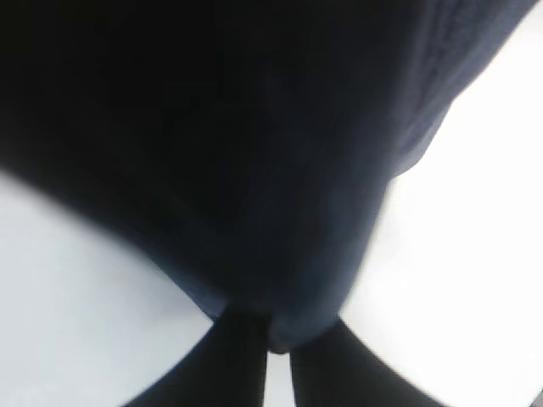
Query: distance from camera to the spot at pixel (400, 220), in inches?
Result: ~7.1 inches
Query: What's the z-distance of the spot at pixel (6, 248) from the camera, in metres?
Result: ~0.159 metres
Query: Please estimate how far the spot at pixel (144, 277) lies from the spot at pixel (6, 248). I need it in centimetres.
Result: ~5.2 centimetres
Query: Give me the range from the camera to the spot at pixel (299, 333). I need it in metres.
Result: ~0.086 metres
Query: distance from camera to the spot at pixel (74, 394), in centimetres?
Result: ~15.1 centimetres
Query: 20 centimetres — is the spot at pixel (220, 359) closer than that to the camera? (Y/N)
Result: Y
